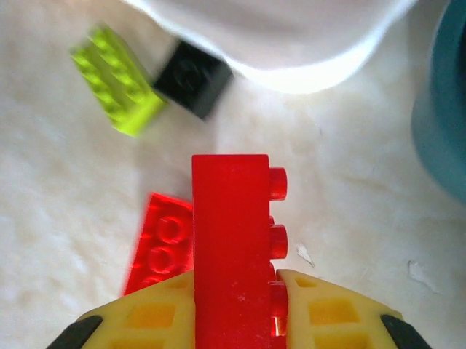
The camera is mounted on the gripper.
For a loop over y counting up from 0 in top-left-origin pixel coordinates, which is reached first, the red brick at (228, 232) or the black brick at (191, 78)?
the black brick
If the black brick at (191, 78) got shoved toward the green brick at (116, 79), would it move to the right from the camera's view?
no
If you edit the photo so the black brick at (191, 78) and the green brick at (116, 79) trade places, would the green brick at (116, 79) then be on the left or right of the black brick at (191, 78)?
right
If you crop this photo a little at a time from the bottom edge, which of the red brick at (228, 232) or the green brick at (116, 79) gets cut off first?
the red brick
